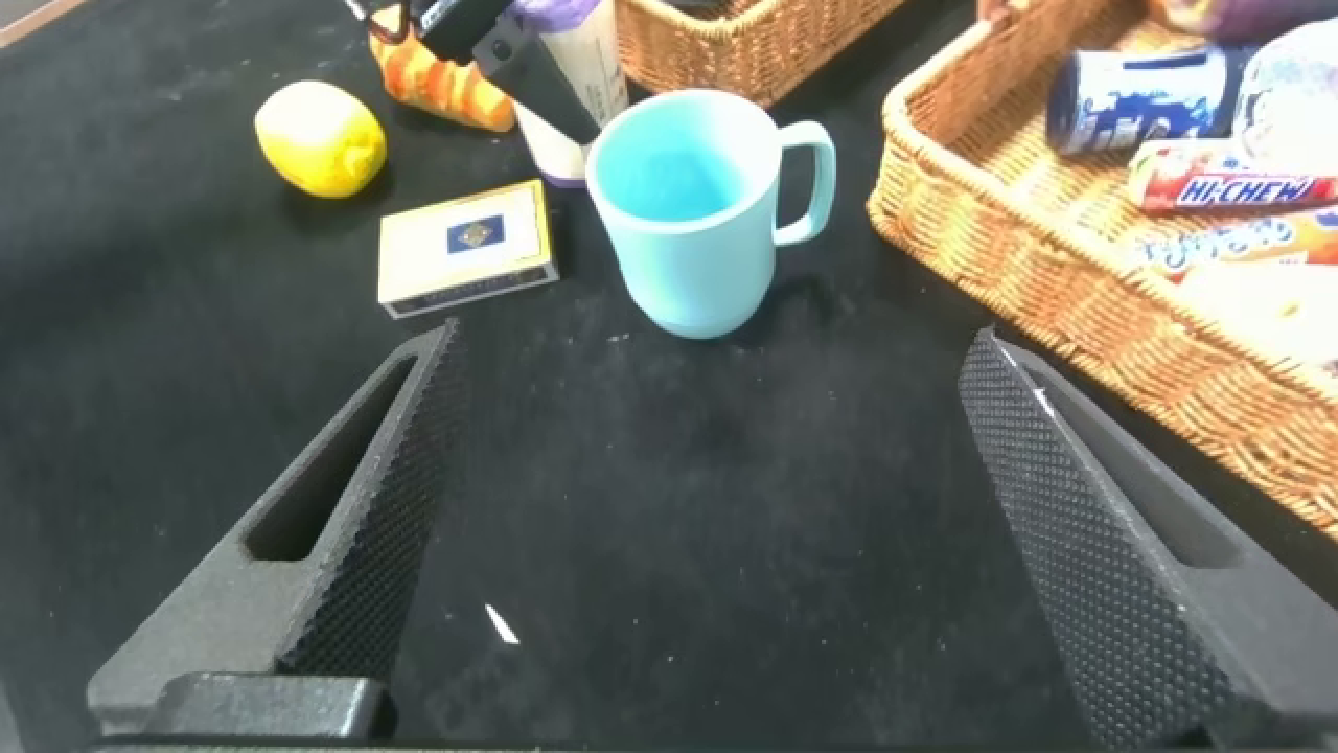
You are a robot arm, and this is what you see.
left or right: which way does the lemon at pixel (x=318, y=128) go to reach the pale blue mug at pixel (x=684, y=155)?
Answer:
right
Is the lemon at pixel (x=318, y=128) narrow enough to fit between the fingers when they open to 5.3 cm? (yes/no)
Answer:
no
